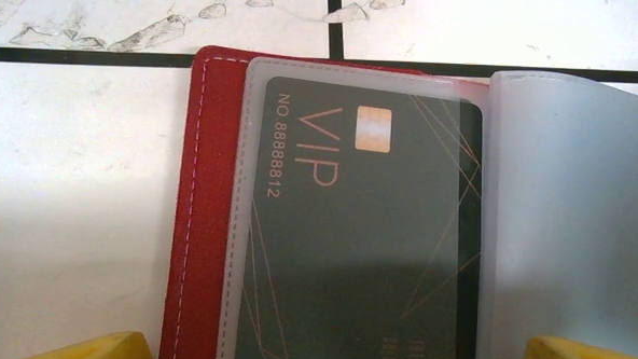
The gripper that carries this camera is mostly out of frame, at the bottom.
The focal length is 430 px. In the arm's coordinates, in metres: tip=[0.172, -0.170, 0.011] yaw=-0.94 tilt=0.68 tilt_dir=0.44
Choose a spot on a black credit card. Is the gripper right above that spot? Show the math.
Black credit card: at (358, 321)
Spot straight below the gripper: (335, 356)
Gap right in the picture ~ 0.004 m
Gap up in the picture ~ 0.007 m
Picture right, in the arm's axes = (cos(yaw), sin(yaw)) = (cos(-0.94), sin(-0.94)) = (0.590, -0.808)
Picture up, in the arm's axes = (-sin(yaw), cos(yaw)) = (0.808, 0.590)
Move = gap right * picture right + gap up * picture up = 0.004 * (0.590, -0.808) + 0.007 * (0.808, 0.590) = (0.008, 0.001) m
Target = tip + move = (0.172, -0.170) + (0.008, 0.001) = (0.180, -0.169) m
Length of the move = sqrt(0.008**2 + 0.001**2) = 0.008 m
Lined up (within 0.02 m)? 0.008 < 0.02, so yes
